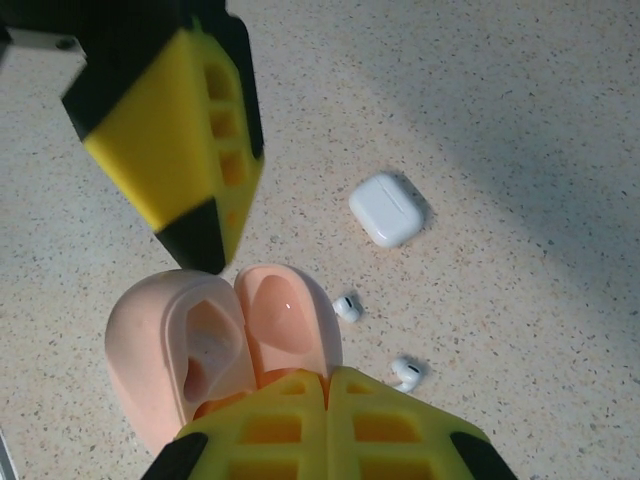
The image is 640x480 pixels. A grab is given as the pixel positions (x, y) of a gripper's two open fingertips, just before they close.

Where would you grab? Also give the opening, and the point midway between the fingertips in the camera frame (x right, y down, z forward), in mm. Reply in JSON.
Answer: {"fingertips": [[352, 236], [417, 192]], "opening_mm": 66, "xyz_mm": [52, -24, 322]}

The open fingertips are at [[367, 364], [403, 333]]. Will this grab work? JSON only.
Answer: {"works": false, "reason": "misses"}

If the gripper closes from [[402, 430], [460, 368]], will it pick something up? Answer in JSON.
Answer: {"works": false, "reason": "misses"}

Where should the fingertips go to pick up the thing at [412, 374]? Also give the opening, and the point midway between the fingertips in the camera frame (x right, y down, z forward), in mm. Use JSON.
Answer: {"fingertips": [[387, 391], [422, 354]], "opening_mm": 37, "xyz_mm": [61, 94, 285]}

